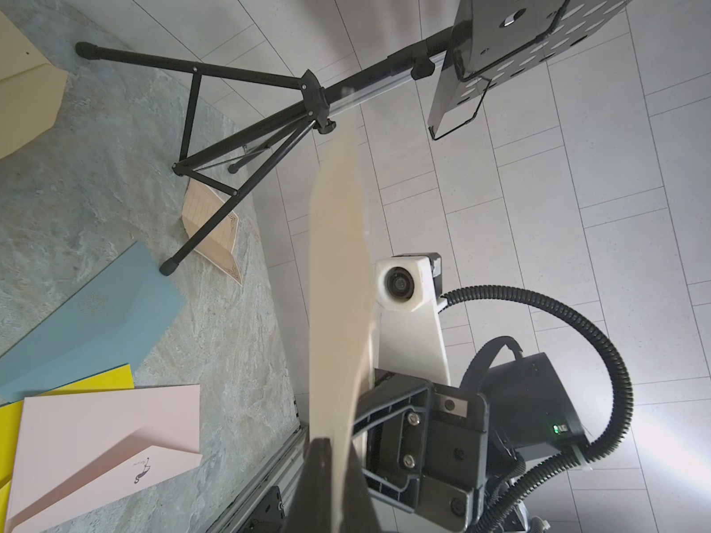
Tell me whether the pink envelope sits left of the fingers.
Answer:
yes
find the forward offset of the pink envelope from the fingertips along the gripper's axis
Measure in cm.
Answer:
I'd say 15.5 cm.
